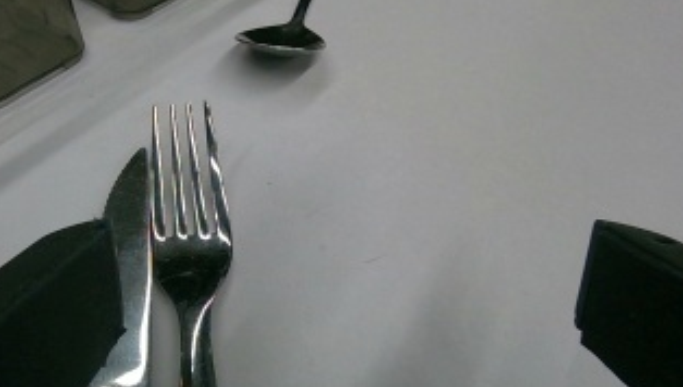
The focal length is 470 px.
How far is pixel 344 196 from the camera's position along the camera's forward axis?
16.1 cm

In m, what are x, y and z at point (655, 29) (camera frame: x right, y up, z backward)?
(0.171, 0.089, -0.271)

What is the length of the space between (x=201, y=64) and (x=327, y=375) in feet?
0.44

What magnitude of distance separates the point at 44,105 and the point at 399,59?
0.15m

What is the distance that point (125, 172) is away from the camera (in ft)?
0.49

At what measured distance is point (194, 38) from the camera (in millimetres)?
203

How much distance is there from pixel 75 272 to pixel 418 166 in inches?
5.11

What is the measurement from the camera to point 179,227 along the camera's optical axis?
0.14m

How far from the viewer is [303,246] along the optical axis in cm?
14.6

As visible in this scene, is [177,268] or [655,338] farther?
[177,268]

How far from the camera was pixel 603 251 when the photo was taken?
8.3cm

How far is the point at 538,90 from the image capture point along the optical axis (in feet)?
0.72

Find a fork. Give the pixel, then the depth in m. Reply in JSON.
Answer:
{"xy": [192, 259], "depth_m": 0.132}

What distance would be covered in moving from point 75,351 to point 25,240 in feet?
0.27

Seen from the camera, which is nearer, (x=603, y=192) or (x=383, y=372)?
(x=383, y=372)

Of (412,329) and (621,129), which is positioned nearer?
(412,329)

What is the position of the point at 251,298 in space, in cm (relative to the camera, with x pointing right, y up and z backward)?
(-2.6, -3.0, -13.2)

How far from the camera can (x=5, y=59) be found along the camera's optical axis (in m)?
0.15
